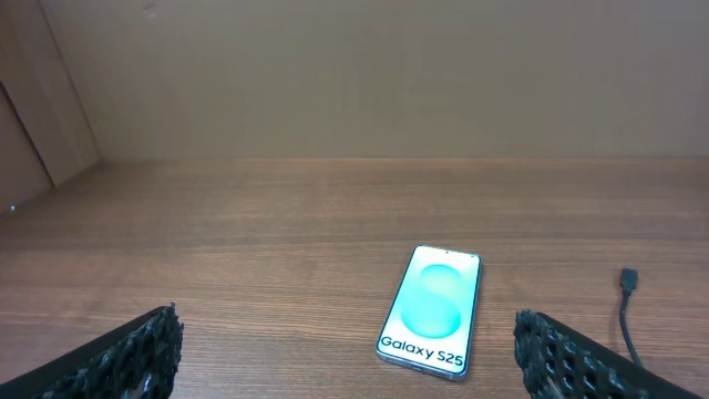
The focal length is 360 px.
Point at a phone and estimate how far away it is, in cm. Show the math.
Pixel: (427, 330)
Edge pixels: (392, 304), (473, 318)
Apparent span = sqrt((473 - 392)^2 + (318 - 304)^2) = 82 px
Real span ≈ 7.0 cm
Depth = focal length * real span / apparent span = 360 * 7.0 / 82 = 30.7 cm
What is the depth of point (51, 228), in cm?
47.8
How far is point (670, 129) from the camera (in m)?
0.562
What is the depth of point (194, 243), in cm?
43.0
